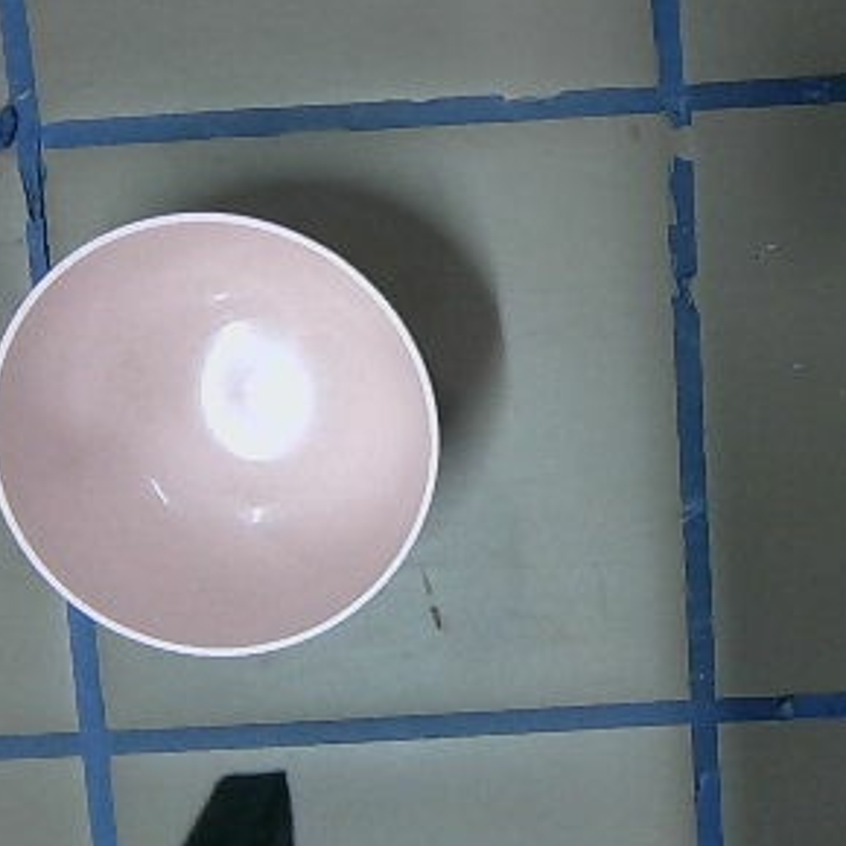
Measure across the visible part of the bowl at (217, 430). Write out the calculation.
Actual span ≈ 15.1 cm
Opposite edges: (212, 214), (212, 654)
Span in pixels = 654 - 214 = 440 px
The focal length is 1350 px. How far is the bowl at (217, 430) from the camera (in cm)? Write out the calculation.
Distance from the camera = focal length * actual span / span in pixels = 1350 * 15.1 / 440 = 46.3 cm
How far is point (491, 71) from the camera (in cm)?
49.0
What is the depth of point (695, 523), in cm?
51.5
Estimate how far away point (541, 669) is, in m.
0.52
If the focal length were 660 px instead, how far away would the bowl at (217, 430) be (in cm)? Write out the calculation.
Distance from the camera = focal length * actual span / span in pixels = 660 * 15.1 / 440 = 22.6 cm
